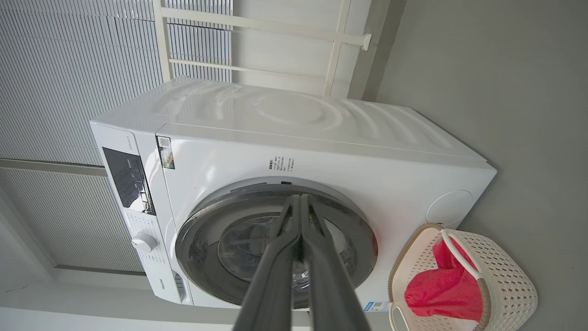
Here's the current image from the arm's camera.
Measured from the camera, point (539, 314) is 374 millimetres away.
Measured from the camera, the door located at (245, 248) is 622 millimetres away.
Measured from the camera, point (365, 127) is 564 millimetres away.
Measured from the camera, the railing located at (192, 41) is 1223 millimetres away.
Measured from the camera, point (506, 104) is 483 millimetres away.
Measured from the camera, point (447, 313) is 462 millimetres away.
